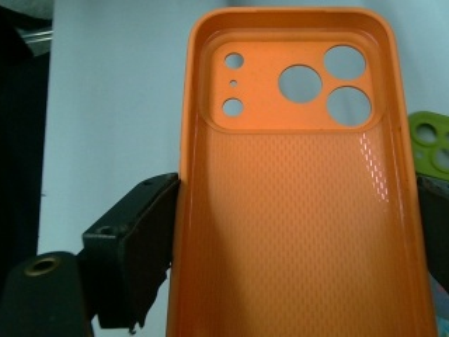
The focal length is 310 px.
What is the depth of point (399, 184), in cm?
9.0
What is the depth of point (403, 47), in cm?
20.6
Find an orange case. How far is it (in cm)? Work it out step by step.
Pixel: (299, 263)
Edge pixels: (180, 172), (413, 172)
Apparent span = 413 - 180 = 233 px
Real span: about 6.6 cm
Distance = focal length * real span / apparent span = 310 * 6.6 / 233 = 8.8 cm
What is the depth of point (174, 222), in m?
0.082
